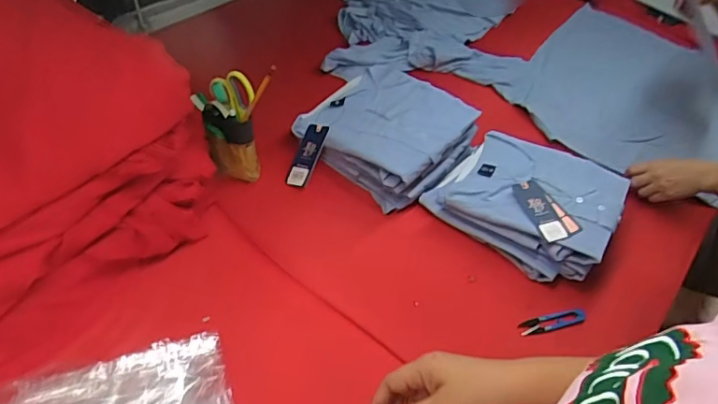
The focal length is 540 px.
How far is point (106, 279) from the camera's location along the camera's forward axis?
2.443 ft

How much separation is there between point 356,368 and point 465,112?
0.48 metres

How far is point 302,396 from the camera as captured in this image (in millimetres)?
678

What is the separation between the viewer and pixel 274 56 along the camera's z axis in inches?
57.91

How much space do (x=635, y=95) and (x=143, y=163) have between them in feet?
3.61

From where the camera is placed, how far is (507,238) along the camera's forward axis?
0.86 m

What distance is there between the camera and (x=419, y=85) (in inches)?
39.40

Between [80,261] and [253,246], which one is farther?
[253,246]

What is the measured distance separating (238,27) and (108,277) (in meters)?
0.88

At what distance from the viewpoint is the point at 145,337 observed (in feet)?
2.34

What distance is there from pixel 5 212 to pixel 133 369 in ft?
0.79

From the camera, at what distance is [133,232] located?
2.477 feet

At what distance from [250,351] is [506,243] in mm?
430

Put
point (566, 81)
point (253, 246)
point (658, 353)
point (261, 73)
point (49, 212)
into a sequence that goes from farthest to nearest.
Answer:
point (261, 73)
point (566, 81)
point (253, 246)
point (49, 212)
point (658, 353)

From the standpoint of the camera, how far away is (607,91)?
124.7cm

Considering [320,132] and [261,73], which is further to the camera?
[261,73]

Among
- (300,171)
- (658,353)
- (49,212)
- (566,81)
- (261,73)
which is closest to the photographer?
(658,353)

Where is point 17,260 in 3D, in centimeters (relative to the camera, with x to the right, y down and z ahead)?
(-41.2, 7.0, 64.7)

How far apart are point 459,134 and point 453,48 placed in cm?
42.6

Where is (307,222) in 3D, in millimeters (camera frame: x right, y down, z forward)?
(-87, 34, 905)

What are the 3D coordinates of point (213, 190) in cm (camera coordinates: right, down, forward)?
(-24.3, -2.0, 89.9)

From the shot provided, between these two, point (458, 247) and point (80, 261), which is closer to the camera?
point (80, 261)

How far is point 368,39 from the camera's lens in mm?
1312
